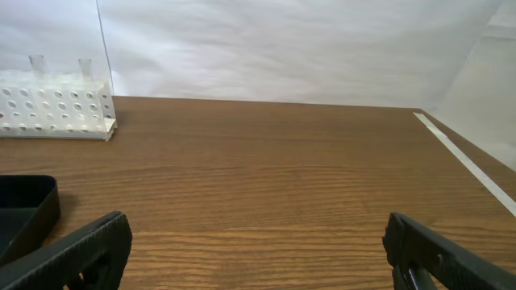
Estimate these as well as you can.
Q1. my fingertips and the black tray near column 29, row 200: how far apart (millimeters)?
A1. The distance from the fingertips to the black tray near column 29, row 200 is 331 millimeters.

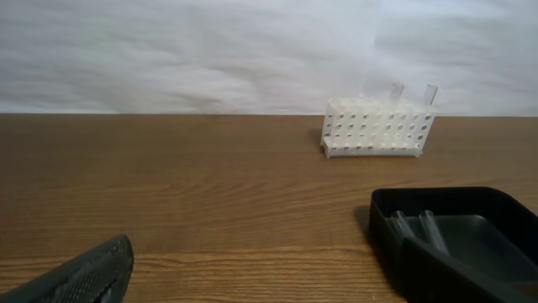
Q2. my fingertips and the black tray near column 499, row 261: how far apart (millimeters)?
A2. The distance from the fingertips to the black tray near column 499, row 261 is 351 millimeters.

